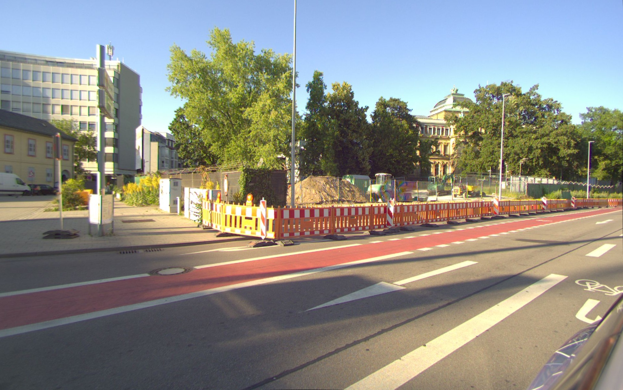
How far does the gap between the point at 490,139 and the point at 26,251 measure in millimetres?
69821

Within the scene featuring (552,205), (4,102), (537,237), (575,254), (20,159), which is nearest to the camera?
(575,254)

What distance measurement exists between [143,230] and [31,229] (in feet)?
11.8

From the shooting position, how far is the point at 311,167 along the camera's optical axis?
1851 inches

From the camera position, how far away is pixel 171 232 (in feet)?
35.9

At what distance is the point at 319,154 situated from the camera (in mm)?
48022

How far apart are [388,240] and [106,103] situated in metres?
9.31

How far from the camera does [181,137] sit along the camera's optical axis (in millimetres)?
46617

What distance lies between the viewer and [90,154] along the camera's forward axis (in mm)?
61519

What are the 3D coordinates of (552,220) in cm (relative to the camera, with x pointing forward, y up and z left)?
(1746, -153, -1330)

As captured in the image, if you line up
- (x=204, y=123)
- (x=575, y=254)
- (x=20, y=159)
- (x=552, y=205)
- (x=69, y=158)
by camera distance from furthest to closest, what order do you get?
(x=69, y=158), (x=20, y=159), (x=204, y=123), (x=552, y=205), (x=575, y=254)

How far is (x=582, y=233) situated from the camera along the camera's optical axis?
11.9 m

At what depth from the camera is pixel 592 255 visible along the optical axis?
303 inches

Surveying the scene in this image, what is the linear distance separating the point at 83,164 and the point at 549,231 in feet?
268

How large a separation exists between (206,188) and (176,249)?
15.4 feet

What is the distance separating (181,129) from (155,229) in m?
39.4

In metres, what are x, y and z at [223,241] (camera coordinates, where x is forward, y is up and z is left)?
(9.95, -1.51, 2.59)

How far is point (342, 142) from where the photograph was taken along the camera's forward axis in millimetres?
51206

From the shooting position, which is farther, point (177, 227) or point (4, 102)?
point (4, 102)

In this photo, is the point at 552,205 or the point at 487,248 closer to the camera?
the point at 487,248

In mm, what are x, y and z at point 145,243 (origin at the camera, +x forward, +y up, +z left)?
(8949, -1406, 4500)

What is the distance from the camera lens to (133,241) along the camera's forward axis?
9.16 m

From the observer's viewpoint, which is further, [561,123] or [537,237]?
[561,123]
